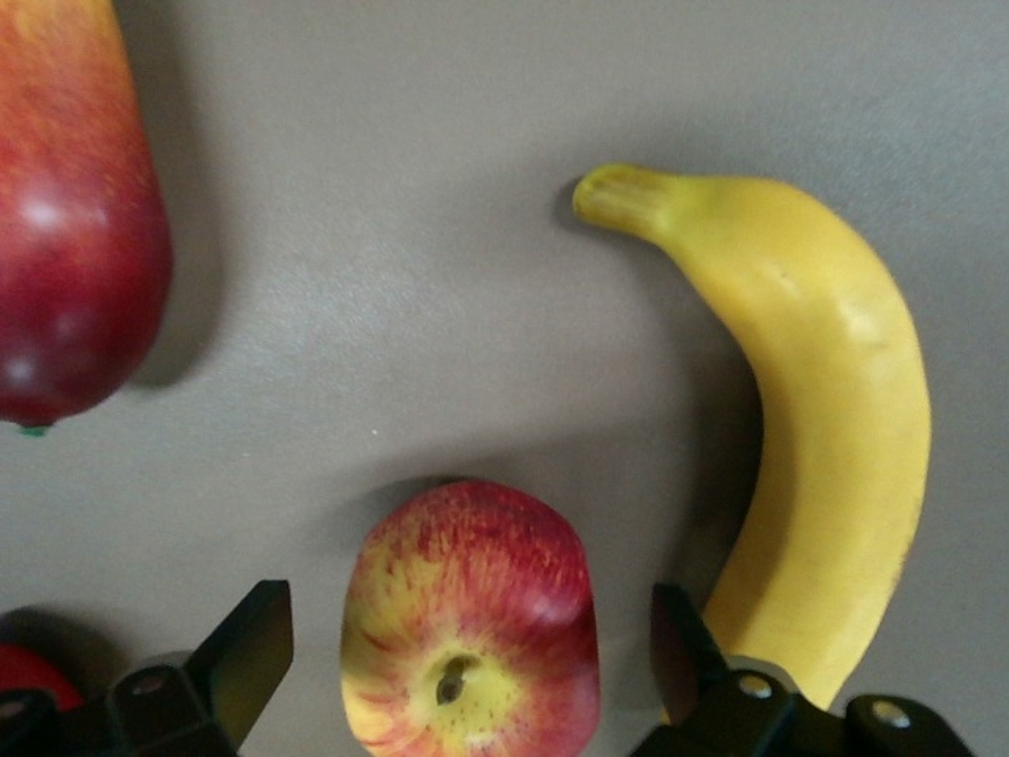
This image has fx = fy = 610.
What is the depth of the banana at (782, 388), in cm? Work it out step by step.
Actual size ≈ 13.0 cm
Edges: (715, 178), (865, 648)
Apparent size = sqrt((865 - 715)^2 + (648 - 178)^2) = 493 px
Depth = focal length * actual size / apparent size = 610 * 13.0 / 493 = 16.1 cm
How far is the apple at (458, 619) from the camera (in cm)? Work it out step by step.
Actual size ≈ 5.9 cm
Edges: (344, 619), (595, 619)
Apparent size = 595 - 344 = 251 px
Depth = focal length * actual size / apparent size = 610 * 5.9 / 251 = 14.3 cm
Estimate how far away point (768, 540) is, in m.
0.166
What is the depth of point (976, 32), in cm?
16.4
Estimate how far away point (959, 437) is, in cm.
18.7
